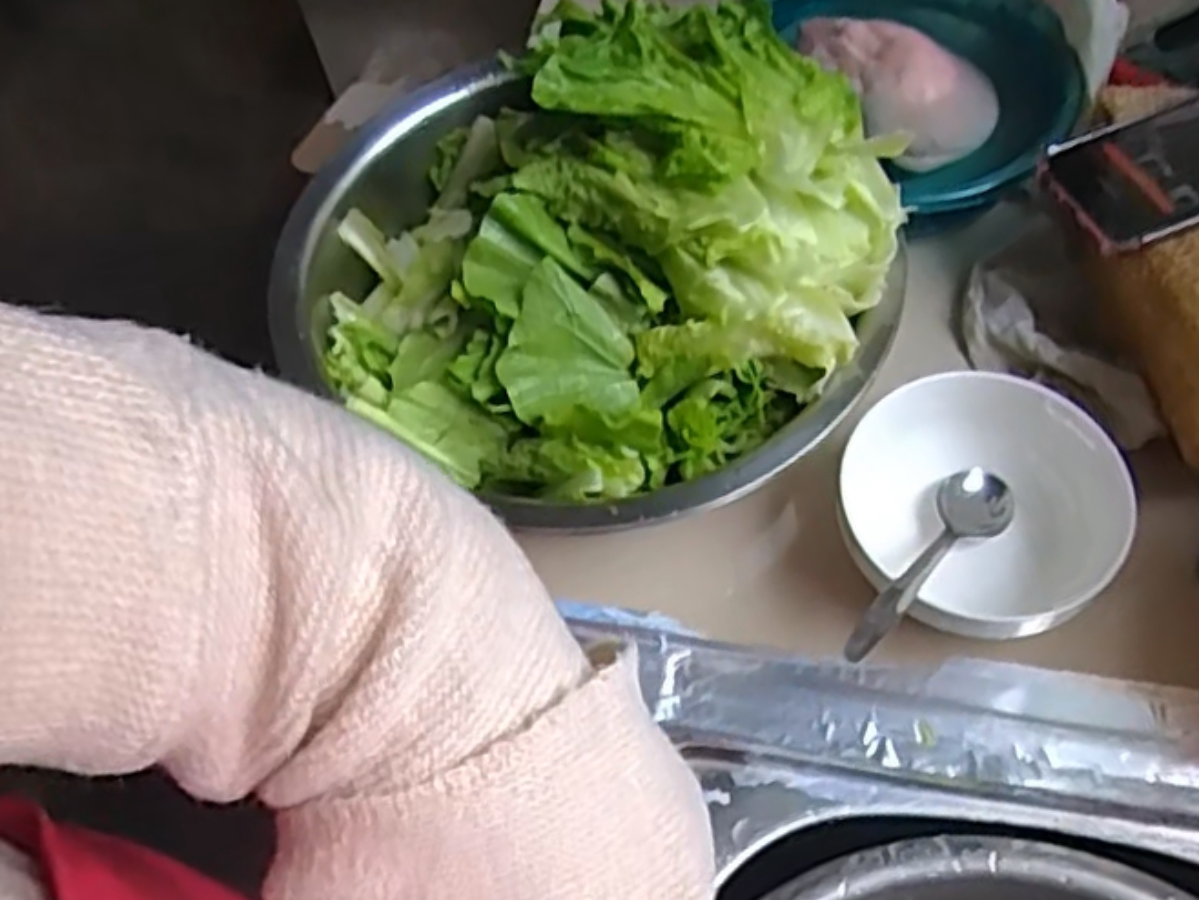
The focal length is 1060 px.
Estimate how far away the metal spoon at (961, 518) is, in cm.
48.4
